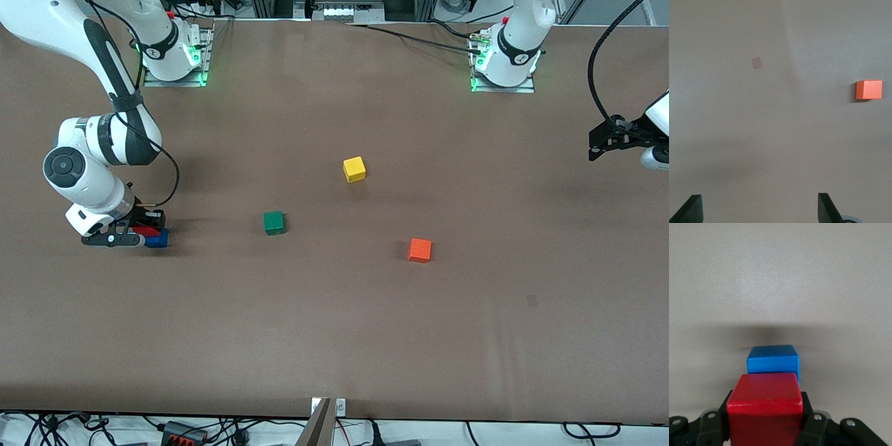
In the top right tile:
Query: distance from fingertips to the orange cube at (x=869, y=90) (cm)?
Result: 45.0 cm.
